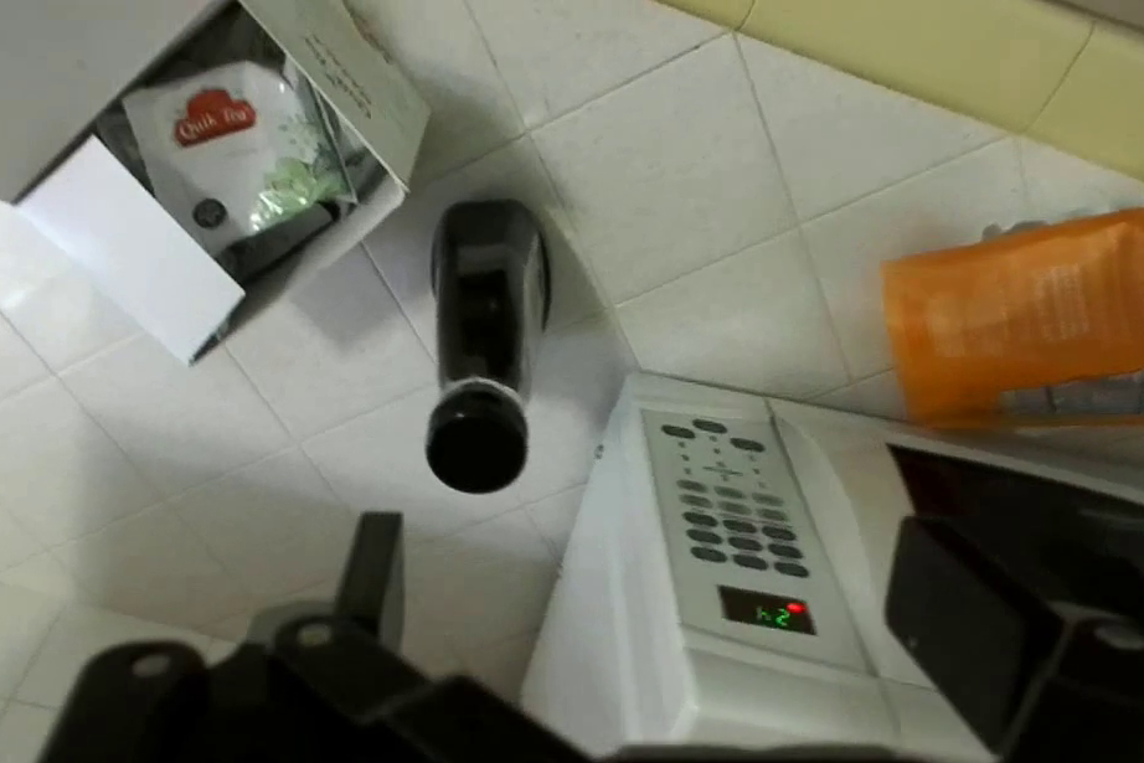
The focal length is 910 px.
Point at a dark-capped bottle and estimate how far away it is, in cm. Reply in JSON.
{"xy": [483, 310], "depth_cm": 40.7}
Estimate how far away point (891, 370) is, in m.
0.534
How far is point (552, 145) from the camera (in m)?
0.471
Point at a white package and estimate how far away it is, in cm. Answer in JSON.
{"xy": [227, 149], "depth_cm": 38.8}
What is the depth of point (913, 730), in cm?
33.2
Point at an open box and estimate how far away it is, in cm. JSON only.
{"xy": [333, 82], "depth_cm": 35.2}
